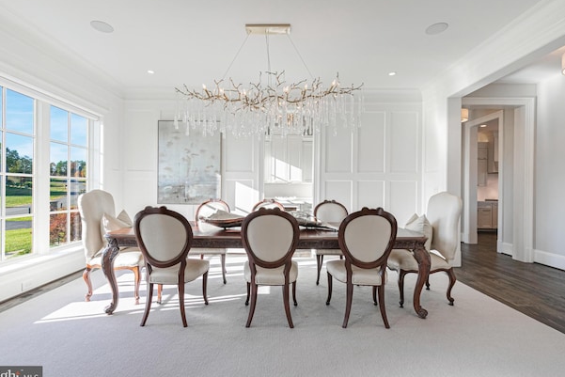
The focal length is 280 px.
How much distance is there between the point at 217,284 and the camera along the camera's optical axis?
10.7 feet

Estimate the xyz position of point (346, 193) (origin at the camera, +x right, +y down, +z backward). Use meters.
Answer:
(1.15, 0.08, -5.00)

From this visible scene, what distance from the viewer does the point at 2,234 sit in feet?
9.25

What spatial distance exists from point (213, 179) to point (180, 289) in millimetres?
2885

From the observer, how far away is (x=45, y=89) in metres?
3.16

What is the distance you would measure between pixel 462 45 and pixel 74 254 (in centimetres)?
555

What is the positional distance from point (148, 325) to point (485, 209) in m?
7.82

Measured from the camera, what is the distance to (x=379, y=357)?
1866 millimetres

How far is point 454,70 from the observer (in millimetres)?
3907

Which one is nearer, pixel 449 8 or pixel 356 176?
pixel 449 8

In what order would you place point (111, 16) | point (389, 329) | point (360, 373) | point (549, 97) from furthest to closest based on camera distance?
1. point (549, 97)
2. point (111, 16)
3. point (389, 329)
4. point (360, 373)

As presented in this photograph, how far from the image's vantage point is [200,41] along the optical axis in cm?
317

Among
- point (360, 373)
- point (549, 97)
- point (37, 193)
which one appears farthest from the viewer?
point (549, 97)

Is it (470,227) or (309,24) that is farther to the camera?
(470,227)

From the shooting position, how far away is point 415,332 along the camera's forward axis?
2.21 metres

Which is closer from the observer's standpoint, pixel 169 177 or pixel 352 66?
pixel 352 66

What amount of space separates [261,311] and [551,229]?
4505 mm

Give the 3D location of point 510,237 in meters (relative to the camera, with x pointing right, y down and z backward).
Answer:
(4.00, 0.85, -4.90)

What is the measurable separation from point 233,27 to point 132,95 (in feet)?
9.48

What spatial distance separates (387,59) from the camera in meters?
3.65

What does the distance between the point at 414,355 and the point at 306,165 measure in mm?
4330

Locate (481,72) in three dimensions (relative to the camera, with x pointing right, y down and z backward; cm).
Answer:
(247, -144, -345)

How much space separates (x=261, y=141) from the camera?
16.3ft
